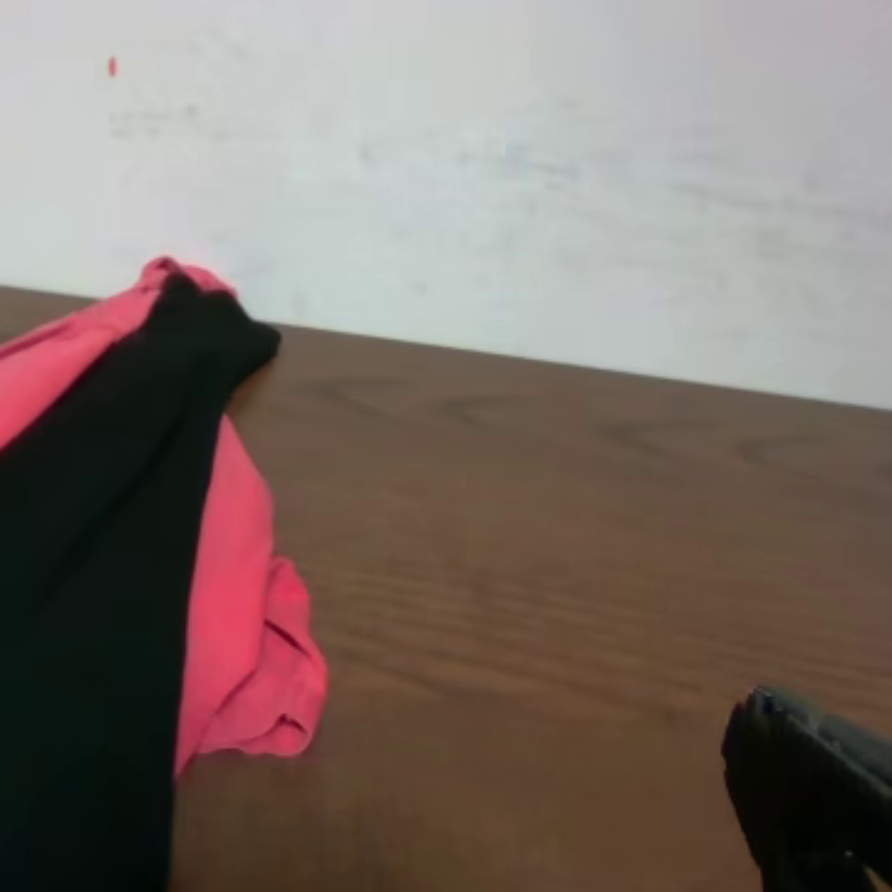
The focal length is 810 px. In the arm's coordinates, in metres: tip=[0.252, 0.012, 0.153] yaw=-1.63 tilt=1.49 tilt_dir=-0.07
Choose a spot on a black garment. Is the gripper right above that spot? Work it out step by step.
Black garment: at (8, 608)
Going straight down, the gripper lands: below the picture
Offset right in the picture ≈ -0.109 m
Offset up in the picture ≈ 0.164 m
Picture right, in the arm's axes = (cos(yaw), sin(yaw)) = (cos(-1.63), sin(-1.63)) = (-0.059, -0.998)
Picture up, in the arm's axes = (-sin(yaw), cos(yaw)) = (0.998, -0.059)
Move = offset right × picture right + offset up × picture up = -0.109 × (-0.059, -0.998) + 0.164 × (0.998, -0.059) = (0.170, 0.099) m
Goal = tip + move = (0.252, 0.012) + (0.170, 0.099) = (0.422, 0.111) m
Distance to move = √(0.170² + 0.099²) = 0.197 m
Lined up (within 0.02 m)? 0.197 ≥ 0.02, so no
